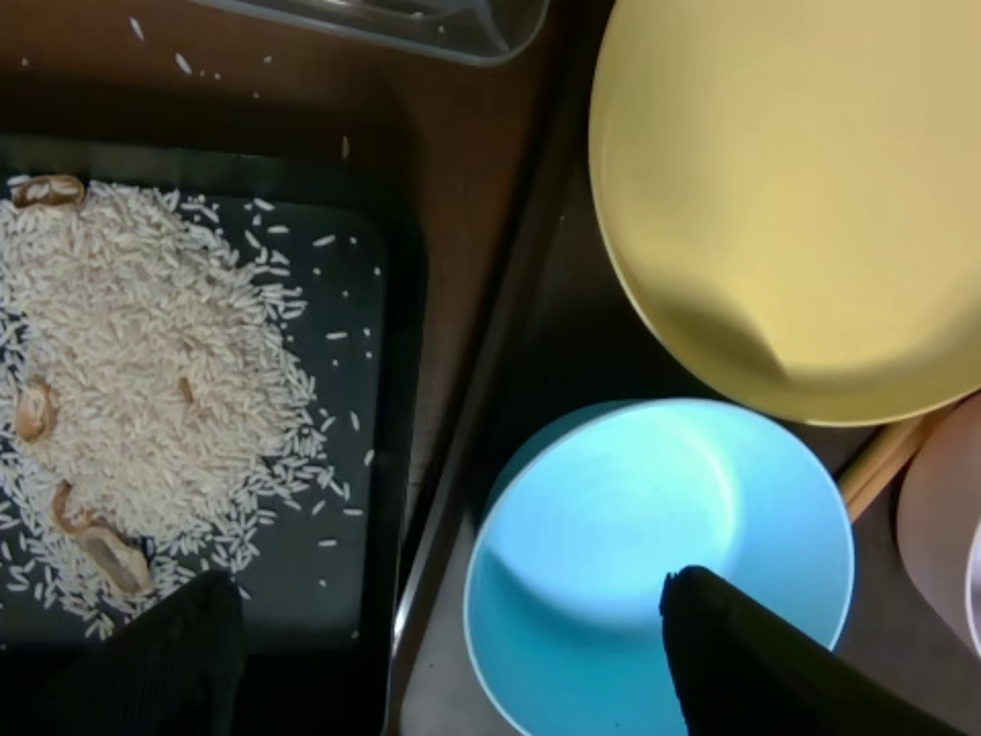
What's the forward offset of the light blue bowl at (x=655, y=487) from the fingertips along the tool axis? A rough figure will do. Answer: 12 cm or so.
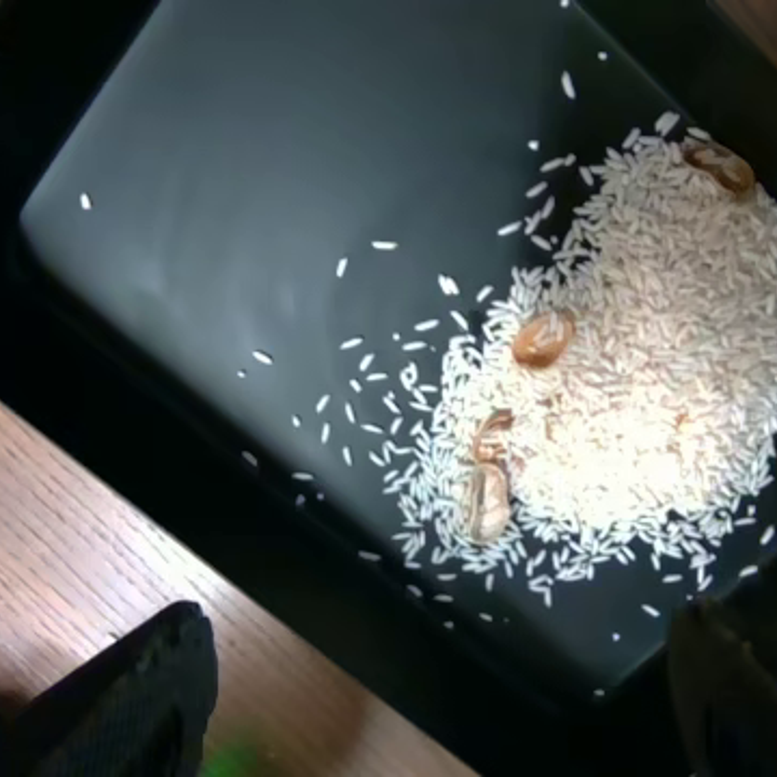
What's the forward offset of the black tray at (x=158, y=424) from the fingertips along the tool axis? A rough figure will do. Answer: 12 cm or so.
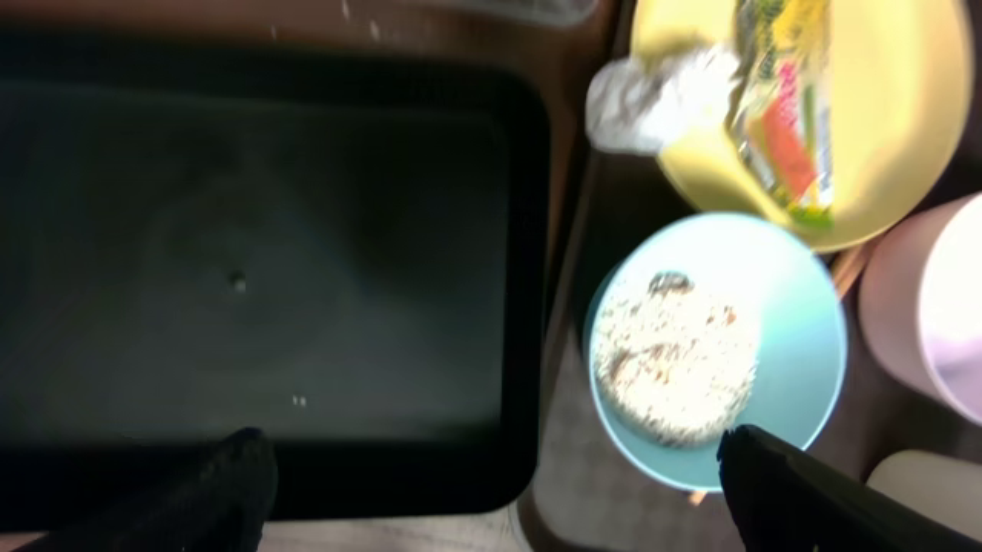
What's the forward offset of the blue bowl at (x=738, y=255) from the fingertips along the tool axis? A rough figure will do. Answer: 15 cm or so.
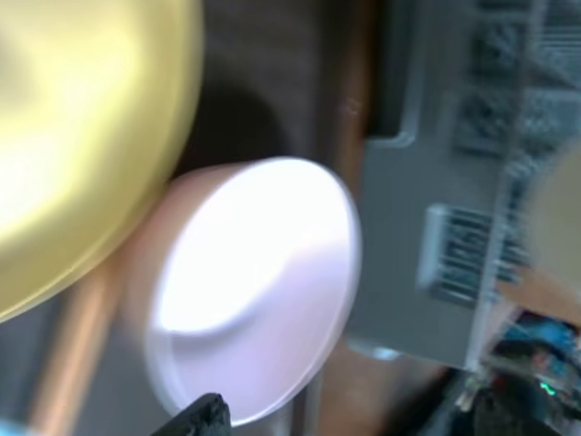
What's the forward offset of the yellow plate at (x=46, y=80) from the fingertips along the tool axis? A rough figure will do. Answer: 9 cm or so.
